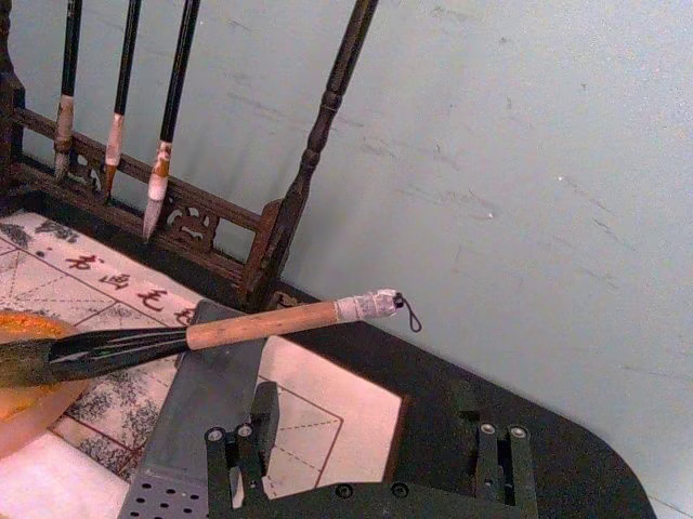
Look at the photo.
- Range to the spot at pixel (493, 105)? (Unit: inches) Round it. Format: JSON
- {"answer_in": 14}
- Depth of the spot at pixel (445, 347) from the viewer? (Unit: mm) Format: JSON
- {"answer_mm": 442}
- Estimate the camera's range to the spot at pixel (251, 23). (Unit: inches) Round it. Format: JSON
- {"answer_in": 15}
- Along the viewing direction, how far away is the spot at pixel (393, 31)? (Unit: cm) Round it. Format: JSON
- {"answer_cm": 35}
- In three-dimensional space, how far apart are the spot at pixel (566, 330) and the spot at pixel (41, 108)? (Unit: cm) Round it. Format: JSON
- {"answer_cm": 60}
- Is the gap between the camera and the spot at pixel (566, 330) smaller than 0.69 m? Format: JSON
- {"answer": true}
